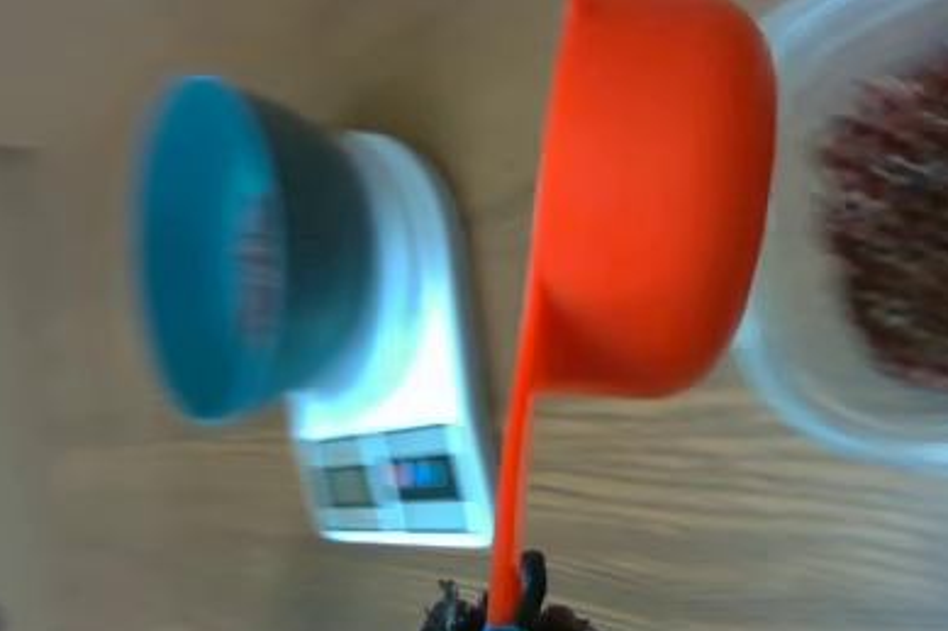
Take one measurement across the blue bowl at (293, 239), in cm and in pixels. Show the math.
Real size ≈ 13.6 cm
Opposite edges: (247, 95), (263, 406)
Size in the image = √((263 − 247)² + (406 − 95)²) = 311 px
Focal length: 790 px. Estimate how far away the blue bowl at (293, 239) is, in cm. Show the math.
Depth = focal length × real size / size in the image = 790 × 13.6 / 311 = 34.5 cm
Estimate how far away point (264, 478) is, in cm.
56.6
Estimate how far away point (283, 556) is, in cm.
55.4
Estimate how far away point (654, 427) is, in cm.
31.9
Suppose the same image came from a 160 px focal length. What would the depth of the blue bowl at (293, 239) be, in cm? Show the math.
Depth = focal length × real size / size in the image = 160 × 13.6 / 311 = 7.0 cm
